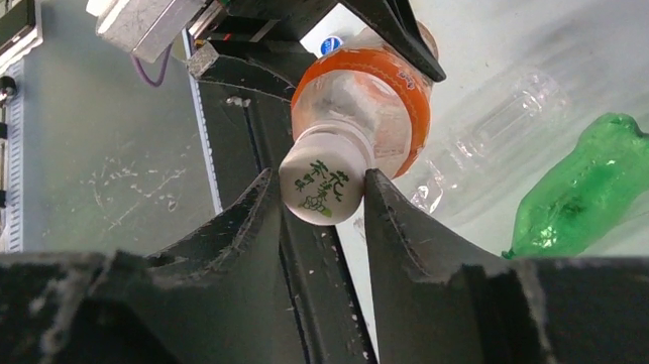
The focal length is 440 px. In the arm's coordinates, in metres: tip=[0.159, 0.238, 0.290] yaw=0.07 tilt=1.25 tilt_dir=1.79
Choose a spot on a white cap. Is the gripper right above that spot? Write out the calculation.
White cap: at (326, 163)
Going straight down, the gripper lands at: (323, 175)
Gap right in the image ≈ 0.006 m
Gap up in the image ≈ 0.002 m
Image right, in the arm's axes = (cos(yaw), sin(yaw)) = (cos(0.07), sin(0.07)) = (0.998, 0.070)
Image up, in the arm's axes = (-sin(yaw), cos(yaw)) = (-0.070, 0.998)
Move = gap right · image right + gap up · image up = 0.006 · (0.998, 0.070) + 0.002 · (-0.070, 0.998) = (0.006, 0.002) m
Target = tip + move = (0.159, 0.238) + (0.006, 0.002) = (0.165, 0.240) m
Distance to move = √(0.006² + 0.002²) = 0.006 m
Lined up (within 0.02 m)? 0.006 < 0.02, so yes
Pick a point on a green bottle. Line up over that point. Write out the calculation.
Green bottle: at (617, 163)
Going straight down, the gripper lands at: (323, 175)
Gap right in the image ≈ 0.128 m
Gap up in the image ≈ 0.043 m
Image right, in the arm's axes = (cos(yaw), sin(yaw)) = (cos(0.07), sin(0.07)) = (0.998, 0.070)
Image up, in the arm's axes = (-sin(yaw), cos(yaw)) = (-0.070, 0.998)
Move = gap right · image right + gap up · image up = 0.128 · (0.998, 0.070) + 0.043 · (-0.070, 0.998) = (0.125, 0.052) m
Target = tip + move = (0.159, 0.238) + (0.125, 0.052) = (0.284, 0.290) m
Distance to move = √(0.125² + 0.052²) = 0.135 m
Lined up before the move (within 0.02 m)? 0.135 ≥ 0.02, so no
